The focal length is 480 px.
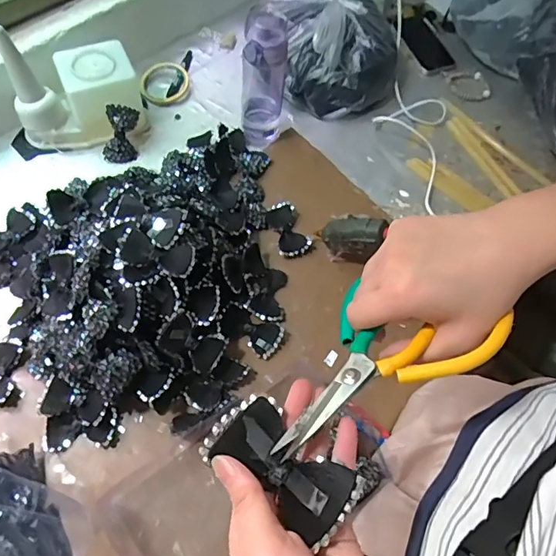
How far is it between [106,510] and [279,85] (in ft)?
2.295

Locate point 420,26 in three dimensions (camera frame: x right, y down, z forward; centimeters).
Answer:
(30.1, -53.2, 104.3)

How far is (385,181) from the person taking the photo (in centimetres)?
86.8

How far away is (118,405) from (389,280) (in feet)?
1.490

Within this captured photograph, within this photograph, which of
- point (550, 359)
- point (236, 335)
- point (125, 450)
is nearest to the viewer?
point (125, 450)

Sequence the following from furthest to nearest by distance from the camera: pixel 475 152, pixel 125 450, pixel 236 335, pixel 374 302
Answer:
pixel 475 152 > pixel 236 335 > pixel 125 450 > pixel 374 302

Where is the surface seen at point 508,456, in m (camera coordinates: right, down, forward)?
(0.168, 0.131, 0.358)

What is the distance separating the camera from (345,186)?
2.770 feet

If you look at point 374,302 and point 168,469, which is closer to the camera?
point 374,302

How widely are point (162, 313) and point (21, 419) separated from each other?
24.1 cm

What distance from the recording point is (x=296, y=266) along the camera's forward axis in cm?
76.1

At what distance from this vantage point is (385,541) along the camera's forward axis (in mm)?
418

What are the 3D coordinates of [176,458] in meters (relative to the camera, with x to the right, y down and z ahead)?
(-0.130, 0.231, 0.613)

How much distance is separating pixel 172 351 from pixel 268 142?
1.442 ft

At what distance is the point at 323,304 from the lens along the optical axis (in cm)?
73.8

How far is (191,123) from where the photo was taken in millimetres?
886

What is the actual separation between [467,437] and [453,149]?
65.9 centimetres

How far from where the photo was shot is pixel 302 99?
0.907m

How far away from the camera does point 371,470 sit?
57.9 cm

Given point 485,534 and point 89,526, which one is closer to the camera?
point 485,534

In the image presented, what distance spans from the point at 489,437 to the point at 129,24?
900mm

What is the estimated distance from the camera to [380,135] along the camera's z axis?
35.68 inches

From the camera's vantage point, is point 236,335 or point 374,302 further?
point 236,335
